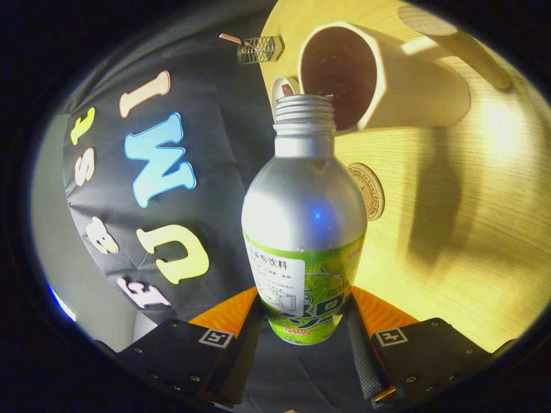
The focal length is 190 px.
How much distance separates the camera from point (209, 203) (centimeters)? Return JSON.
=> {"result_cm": 67.7}
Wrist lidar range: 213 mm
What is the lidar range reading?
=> The wrist lidar range reads 213 mm.
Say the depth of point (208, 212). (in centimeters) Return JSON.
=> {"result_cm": 68.1}
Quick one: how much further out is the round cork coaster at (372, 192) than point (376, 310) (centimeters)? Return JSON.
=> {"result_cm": 15.0}
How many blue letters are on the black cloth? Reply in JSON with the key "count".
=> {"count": 1}
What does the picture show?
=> A gripper's fingers are around a silver bottle with a green label, with a light wooden surface, a container of dark contents and a black cloth with colourful letters around it.
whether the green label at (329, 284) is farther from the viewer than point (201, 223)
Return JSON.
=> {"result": false}
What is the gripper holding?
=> It is holding a silver metal bottle with a green label.
